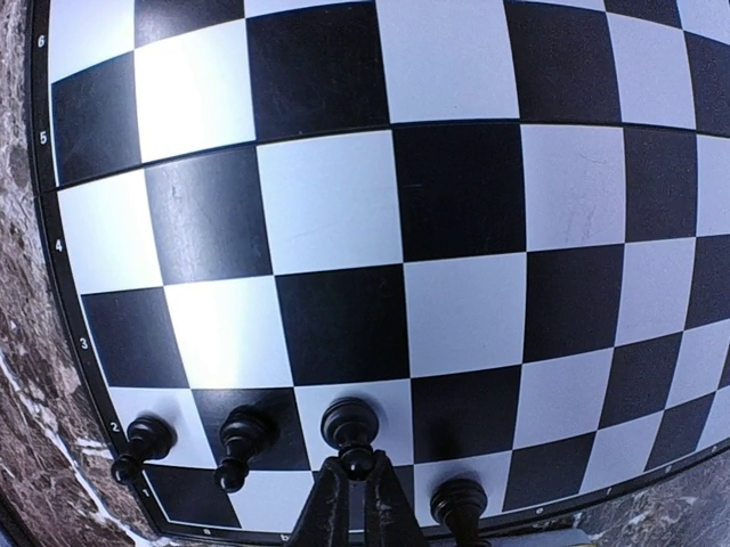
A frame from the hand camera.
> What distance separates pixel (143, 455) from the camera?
9.7 cm or so.
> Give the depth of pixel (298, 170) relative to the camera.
Its depth is about 8.8 cm.
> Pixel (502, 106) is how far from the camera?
Close to 8.2 cm.
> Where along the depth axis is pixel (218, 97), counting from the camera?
It's about 8.3 cm away.
